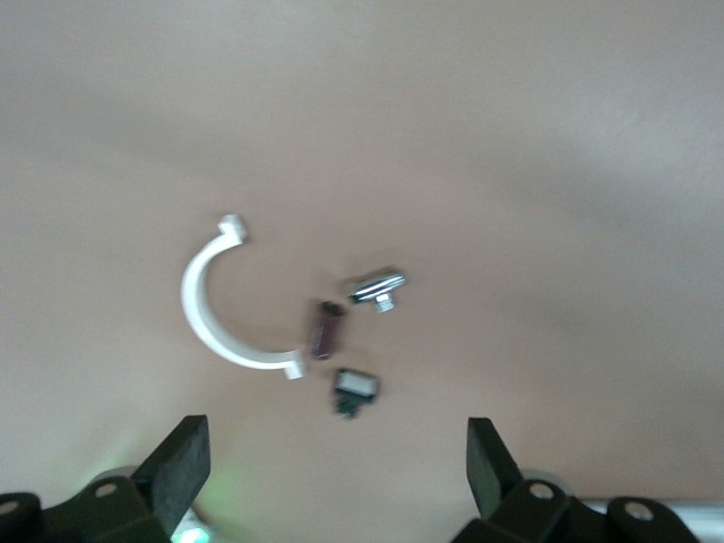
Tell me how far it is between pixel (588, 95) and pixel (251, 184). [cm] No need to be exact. My estimate is 33 centimetres.
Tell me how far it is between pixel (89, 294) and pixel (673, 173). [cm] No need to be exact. My estimate is 63 centimetres.
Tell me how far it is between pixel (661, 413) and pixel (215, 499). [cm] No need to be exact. My estimate is 61 centimetres.
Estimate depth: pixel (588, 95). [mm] About 386 millimetres from the camera.
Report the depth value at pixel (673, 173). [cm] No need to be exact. Maybe 41 centimetres.
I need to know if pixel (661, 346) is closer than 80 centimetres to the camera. Yes.
